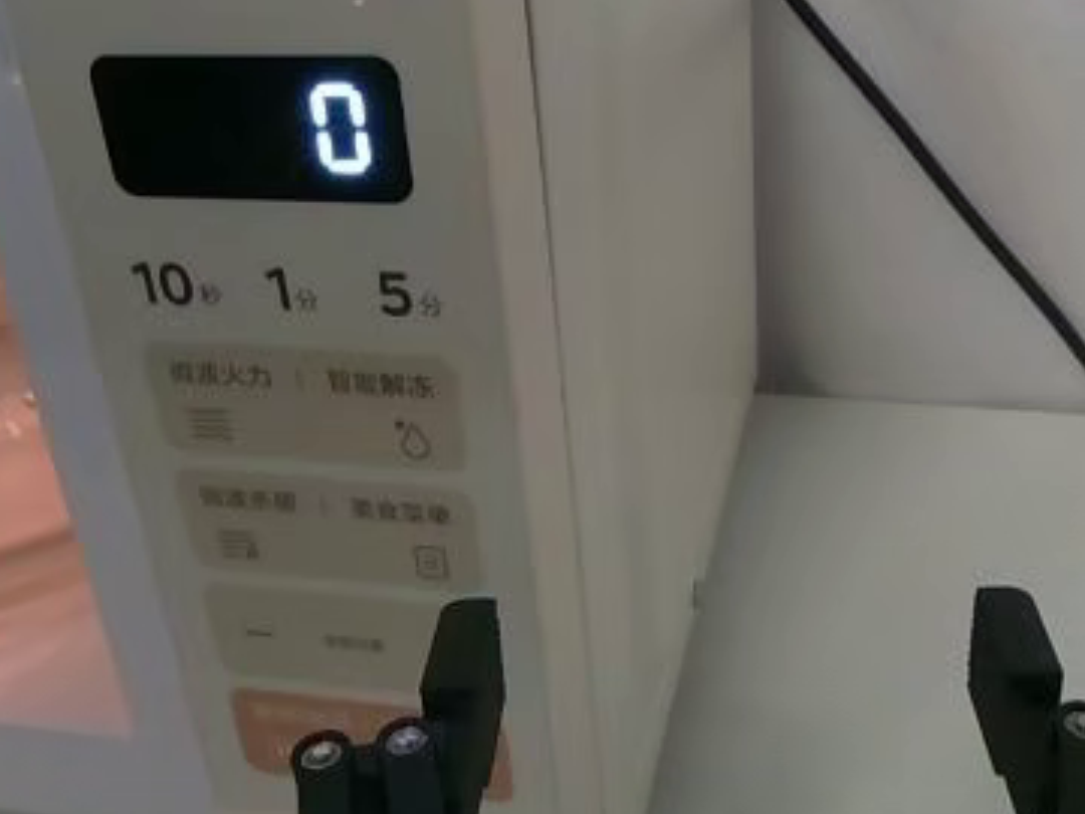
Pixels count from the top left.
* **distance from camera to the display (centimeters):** 18
